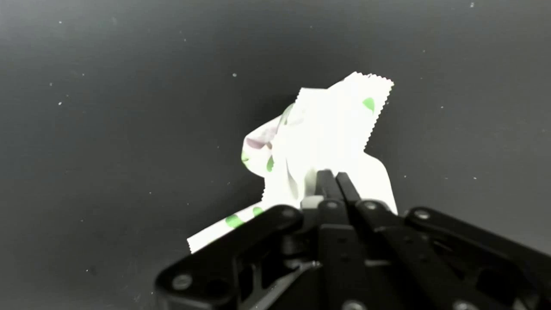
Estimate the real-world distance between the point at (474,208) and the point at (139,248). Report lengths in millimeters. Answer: Approximately 270 millimeters
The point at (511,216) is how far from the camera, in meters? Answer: Approximately 0.244 meters
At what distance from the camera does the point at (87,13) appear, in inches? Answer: Approximately 7.5 inches
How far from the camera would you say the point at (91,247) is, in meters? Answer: Approximately 0.266 meters
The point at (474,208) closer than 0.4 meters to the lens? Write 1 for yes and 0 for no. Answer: 1
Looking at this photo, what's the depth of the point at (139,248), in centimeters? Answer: Approximately 26.5 centimeters
